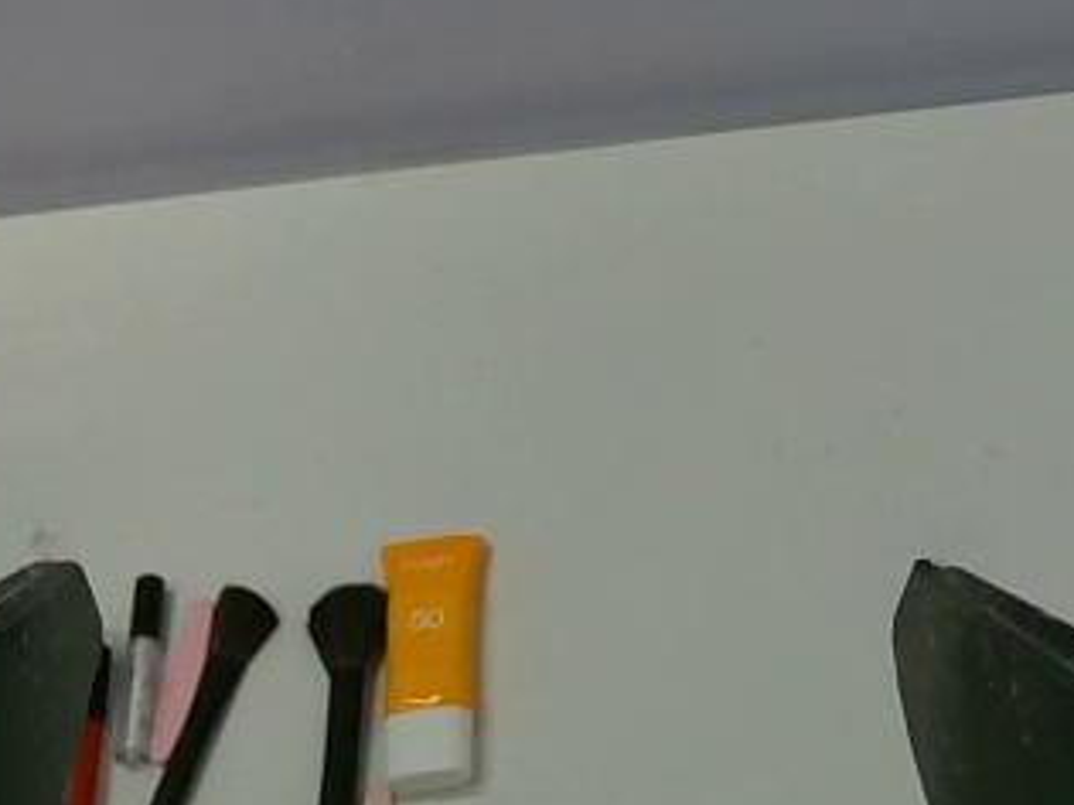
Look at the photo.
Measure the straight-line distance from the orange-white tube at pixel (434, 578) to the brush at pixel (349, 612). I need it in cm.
around 3.8 cm
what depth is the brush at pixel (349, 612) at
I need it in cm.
around 55.1 cm
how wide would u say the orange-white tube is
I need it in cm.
around 3.5 cm
